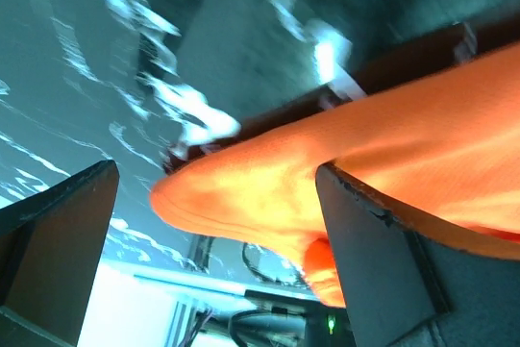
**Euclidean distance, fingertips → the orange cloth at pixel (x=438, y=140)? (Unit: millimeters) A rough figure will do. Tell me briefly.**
Looks like 78 millimetres.

